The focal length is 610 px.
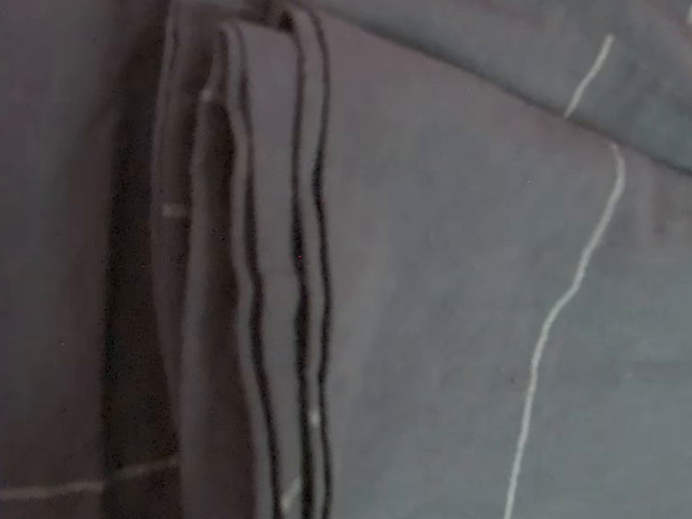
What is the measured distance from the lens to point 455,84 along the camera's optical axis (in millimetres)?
100

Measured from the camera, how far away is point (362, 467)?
10.6cm

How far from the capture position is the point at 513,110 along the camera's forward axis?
0.106 meters

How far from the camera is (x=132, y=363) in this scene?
9.5 centimetres

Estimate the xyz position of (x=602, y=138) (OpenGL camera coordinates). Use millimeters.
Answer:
(46, 21, -117)

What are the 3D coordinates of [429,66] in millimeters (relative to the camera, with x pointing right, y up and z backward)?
(13, 29, -98)

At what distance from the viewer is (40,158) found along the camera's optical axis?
0.082 metres

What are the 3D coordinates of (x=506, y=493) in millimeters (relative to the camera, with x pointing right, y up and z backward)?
(28, -40, -118)

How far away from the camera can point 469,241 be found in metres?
0.104

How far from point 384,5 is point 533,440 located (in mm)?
77

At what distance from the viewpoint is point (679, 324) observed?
5.15 inches

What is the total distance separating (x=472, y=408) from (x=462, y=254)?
0.085 ft

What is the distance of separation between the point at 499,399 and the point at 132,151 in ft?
0.242

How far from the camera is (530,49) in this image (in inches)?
4.29

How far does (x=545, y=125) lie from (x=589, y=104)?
0.014 m

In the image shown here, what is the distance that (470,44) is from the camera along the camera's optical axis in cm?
10.4

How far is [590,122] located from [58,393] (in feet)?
0.337
